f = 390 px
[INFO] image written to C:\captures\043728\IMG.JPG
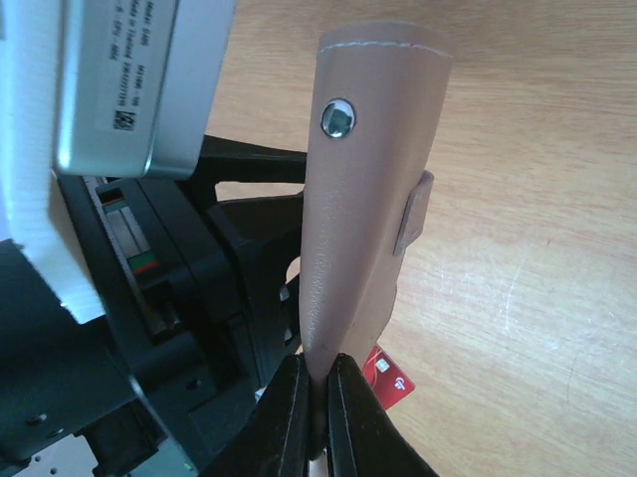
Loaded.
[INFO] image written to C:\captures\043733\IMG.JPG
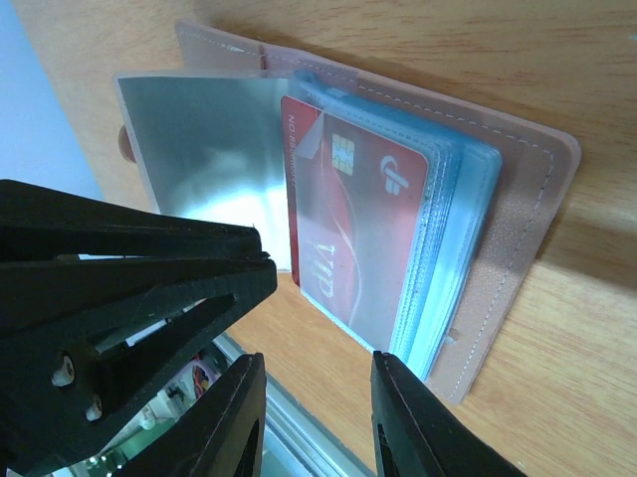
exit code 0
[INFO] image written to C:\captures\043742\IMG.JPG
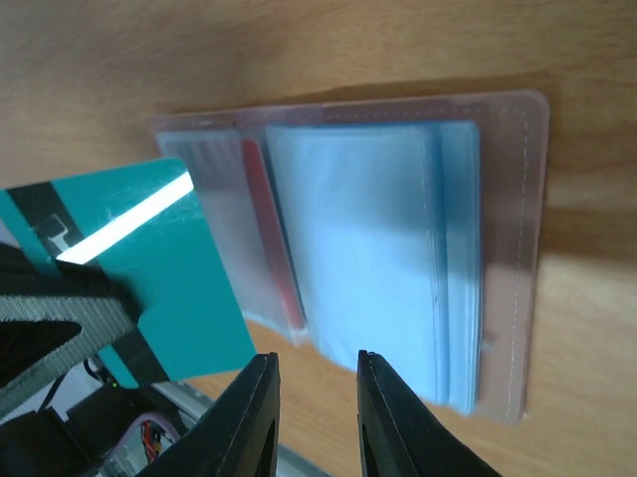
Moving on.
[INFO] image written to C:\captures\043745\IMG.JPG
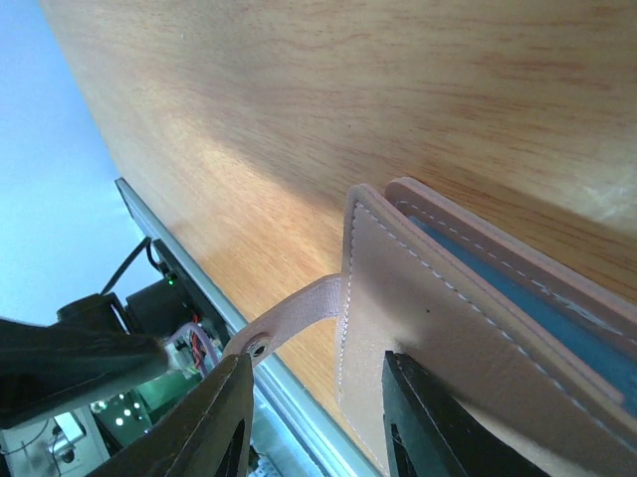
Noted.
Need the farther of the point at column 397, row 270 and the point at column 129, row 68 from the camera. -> point at column 129, row 68
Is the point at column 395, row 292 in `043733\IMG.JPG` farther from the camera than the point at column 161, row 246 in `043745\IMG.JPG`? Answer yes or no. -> no
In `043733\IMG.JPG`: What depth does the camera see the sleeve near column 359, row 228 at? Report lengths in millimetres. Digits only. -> 122
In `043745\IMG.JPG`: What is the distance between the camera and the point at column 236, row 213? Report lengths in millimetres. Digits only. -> 199
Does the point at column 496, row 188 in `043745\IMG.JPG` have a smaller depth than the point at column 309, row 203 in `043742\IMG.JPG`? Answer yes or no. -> yes
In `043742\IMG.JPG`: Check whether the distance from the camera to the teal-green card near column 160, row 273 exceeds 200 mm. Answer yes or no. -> no
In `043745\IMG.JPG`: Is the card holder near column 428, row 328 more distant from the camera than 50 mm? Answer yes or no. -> yes
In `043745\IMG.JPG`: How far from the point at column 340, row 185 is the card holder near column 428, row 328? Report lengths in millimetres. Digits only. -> 48
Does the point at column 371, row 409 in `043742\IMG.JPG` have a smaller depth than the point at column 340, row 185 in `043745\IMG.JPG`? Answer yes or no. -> yes
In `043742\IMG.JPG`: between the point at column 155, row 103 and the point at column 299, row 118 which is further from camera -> point at column 155, row 103
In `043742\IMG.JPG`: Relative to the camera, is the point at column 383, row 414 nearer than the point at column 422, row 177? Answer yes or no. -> yes
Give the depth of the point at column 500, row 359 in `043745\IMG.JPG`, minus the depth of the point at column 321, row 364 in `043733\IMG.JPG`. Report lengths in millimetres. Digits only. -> -172
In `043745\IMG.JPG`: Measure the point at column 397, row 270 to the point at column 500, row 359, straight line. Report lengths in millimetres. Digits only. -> 24
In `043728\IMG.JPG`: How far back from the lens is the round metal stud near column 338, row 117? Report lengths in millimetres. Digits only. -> 71
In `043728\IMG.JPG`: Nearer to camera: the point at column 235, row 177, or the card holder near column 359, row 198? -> card holder near column 359, row 198
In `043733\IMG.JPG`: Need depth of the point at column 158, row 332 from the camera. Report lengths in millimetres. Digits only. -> 123
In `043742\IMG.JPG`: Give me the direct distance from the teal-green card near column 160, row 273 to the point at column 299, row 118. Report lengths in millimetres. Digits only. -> 66
